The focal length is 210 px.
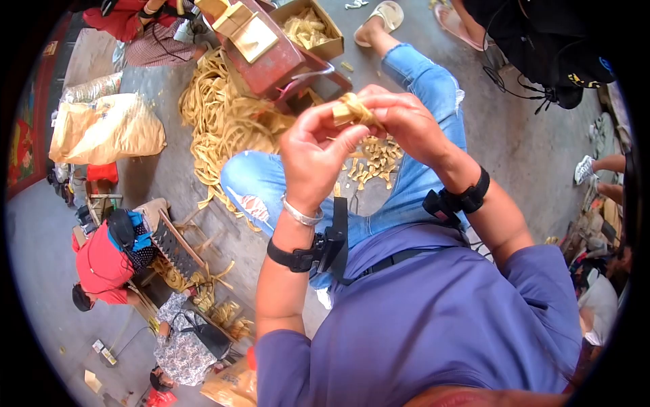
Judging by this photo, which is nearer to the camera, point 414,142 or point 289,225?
point 414,142

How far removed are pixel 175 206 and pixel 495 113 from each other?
1.810 m

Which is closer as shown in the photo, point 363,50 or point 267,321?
point 267,321

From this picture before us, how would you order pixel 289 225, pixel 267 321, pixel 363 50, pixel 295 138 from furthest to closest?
1. pixel 363 50
2. pixel 267 321
3. pixel 289 225
4. pixel 295 138

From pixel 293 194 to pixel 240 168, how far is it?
192mm

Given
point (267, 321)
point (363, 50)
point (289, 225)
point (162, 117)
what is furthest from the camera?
point (162, 117)

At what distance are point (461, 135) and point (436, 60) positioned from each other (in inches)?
18.64

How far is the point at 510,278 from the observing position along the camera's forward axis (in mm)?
163

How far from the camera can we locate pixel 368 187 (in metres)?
0.813

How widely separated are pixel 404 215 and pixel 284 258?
9.57 inches

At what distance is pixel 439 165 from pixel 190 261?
979 mm

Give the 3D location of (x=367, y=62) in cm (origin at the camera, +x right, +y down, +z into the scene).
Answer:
(17.1, -52.3, 65.7)

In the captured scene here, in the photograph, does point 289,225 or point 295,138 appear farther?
point 289,225

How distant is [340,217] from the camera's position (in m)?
0.443

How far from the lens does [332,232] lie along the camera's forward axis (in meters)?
0.301

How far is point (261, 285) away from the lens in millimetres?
276

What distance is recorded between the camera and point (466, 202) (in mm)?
229

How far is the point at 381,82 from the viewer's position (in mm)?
670

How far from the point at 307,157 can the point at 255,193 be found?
0.197 metres

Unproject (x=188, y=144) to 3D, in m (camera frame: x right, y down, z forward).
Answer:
(-0.725, -0.301, 0.926)

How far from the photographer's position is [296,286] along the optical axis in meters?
0.274

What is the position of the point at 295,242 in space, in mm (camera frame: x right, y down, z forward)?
(-32, 51, 248)

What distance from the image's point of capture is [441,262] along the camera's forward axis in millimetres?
217
